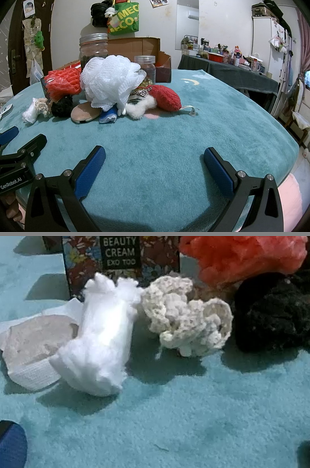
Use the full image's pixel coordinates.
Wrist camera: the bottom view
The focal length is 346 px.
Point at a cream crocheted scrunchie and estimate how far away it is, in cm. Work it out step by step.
Location: (187, 313)
Endpoints: (143, 292), (224, 344)
Apparent size = √((224 - 143)² + (344 - 292)²) = 96 px
True size ≈ 3.8 cm
Depth = focal length · true size / apparent size = 346 · 3.8 / 96 = 13.7 cm
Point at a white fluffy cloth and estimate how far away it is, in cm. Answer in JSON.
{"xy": [99, 339], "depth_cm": 12.0}
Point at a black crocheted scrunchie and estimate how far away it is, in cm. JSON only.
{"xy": [271, 313], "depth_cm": 13.7}
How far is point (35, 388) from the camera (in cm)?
13.2
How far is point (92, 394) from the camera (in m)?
0.131
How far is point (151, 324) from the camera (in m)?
0.131
